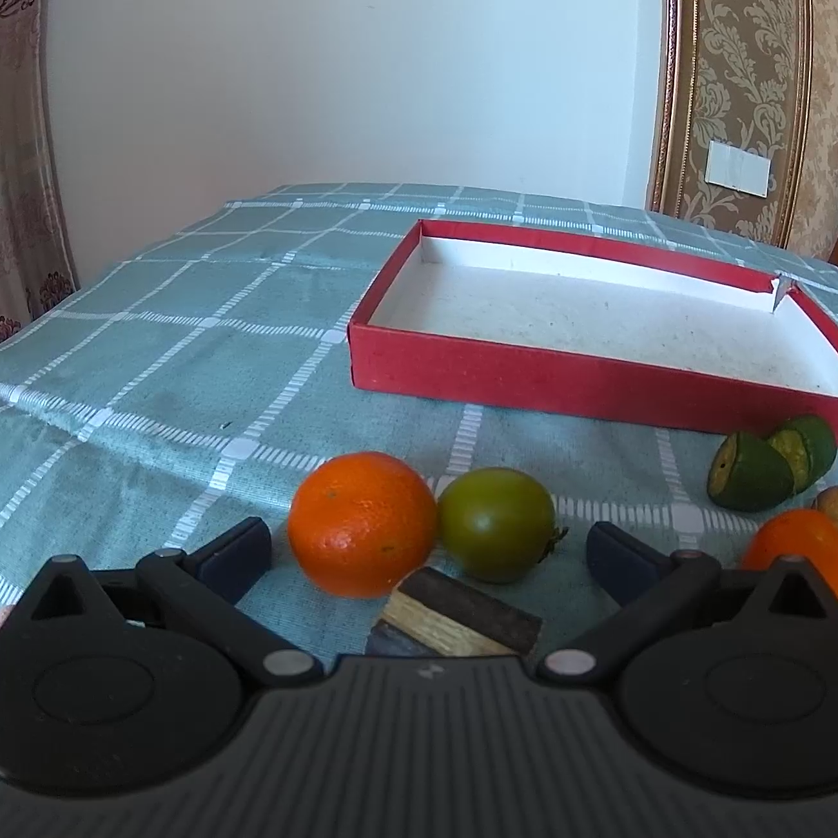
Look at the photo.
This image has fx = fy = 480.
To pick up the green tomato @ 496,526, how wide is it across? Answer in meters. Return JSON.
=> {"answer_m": 0.034}
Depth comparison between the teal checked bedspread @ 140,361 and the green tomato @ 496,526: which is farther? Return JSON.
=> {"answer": "teal checked bedspread"}
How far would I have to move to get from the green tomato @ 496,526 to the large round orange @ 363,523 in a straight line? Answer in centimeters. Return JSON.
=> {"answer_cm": 3.7}
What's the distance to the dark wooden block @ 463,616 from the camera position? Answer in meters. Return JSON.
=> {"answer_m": 0.101}
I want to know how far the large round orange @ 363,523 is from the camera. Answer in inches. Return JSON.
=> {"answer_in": 4.8}
